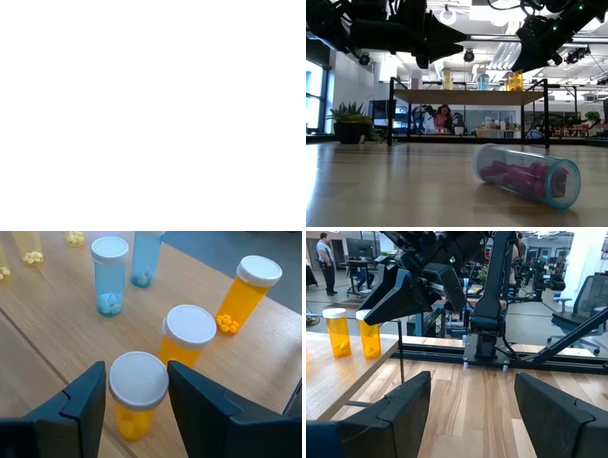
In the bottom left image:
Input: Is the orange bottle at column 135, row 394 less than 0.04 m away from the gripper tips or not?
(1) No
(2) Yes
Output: (2) Yes
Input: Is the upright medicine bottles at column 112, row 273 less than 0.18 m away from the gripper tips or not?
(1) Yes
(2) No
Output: (1) Yes
